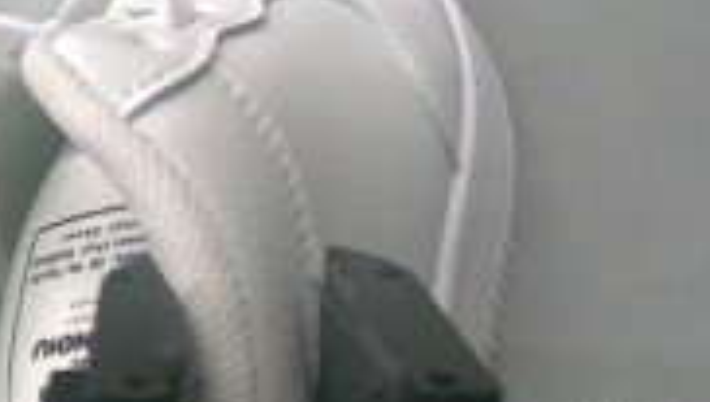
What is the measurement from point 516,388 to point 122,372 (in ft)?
0.384

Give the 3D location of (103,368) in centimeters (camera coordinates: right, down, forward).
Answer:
(-2.4, 1.6, 7.8)

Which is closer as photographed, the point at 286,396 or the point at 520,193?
the point at 286,396

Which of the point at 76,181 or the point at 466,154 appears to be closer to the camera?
the point at 76,181

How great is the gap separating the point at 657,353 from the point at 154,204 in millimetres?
113

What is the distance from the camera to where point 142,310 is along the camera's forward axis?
0.091m

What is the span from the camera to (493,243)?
0.189 meters

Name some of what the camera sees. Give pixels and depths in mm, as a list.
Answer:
- white shoe (271,158): 118 mm

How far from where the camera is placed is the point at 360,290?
3.82 inches

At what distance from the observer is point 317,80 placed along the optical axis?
149 mm

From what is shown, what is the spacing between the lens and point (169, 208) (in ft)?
0.324

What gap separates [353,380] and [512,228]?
0.386 feet

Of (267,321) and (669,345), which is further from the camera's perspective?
(669,345)

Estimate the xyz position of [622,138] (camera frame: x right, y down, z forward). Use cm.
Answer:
(5.7, -1.3, 20.4)

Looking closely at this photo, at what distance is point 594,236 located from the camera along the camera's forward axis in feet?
0.634

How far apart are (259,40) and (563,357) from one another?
0.090 metres

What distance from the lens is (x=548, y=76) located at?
221mm

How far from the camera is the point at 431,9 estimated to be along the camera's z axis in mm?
189
